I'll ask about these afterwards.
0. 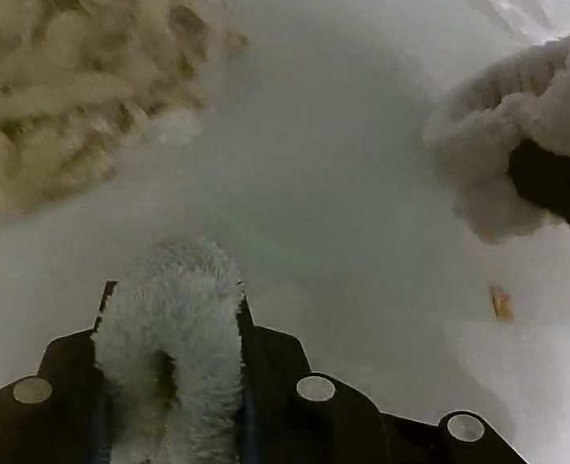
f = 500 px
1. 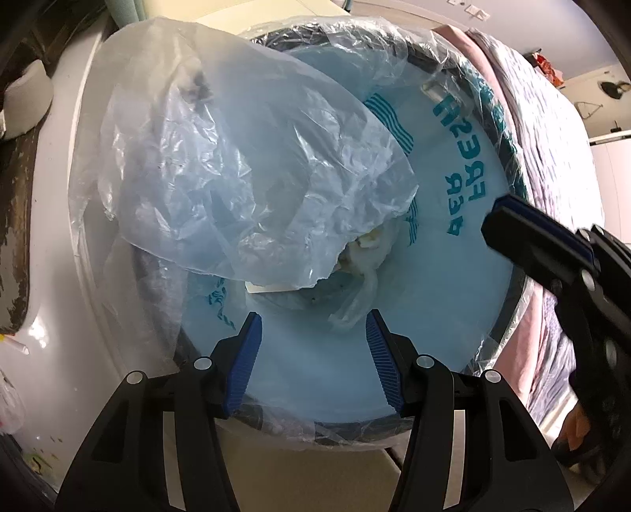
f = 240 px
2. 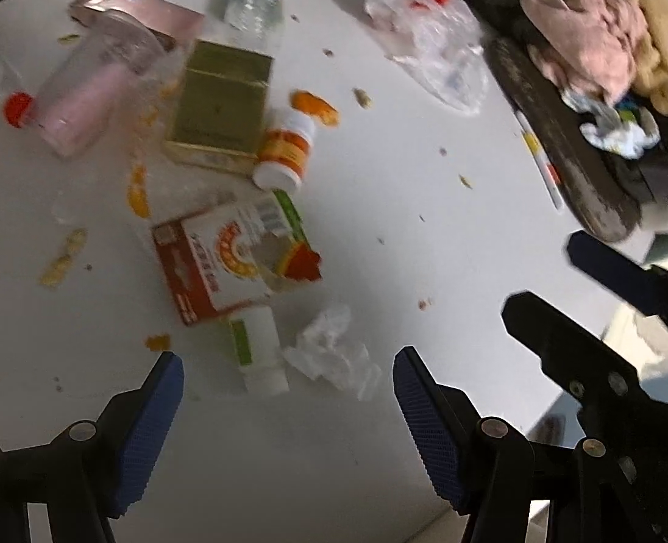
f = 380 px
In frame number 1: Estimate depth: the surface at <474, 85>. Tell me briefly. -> The surface at <474, 85> sits 3.9 inches from the camera.
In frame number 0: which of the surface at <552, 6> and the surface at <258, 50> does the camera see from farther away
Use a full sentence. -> Looking at the surface at <552, 6> and the surface at <258, 50>, the one further back is the surface at <552, 6>.
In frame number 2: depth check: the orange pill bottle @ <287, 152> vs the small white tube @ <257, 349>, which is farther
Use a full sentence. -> Seen from the camera, of the orange pill bottle @ <287, 152> and the small white tube @ <257, 349> the further one is the orange pill bottle.
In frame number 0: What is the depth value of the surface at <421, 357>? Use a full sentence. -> In camera coordinates, the surface at <421, 357> has a depth of 6.9 inches.
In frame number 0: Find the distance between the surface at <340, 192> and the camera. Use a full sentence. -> The distance from the camera to the surface at <340, 192> is 6.6 inches.
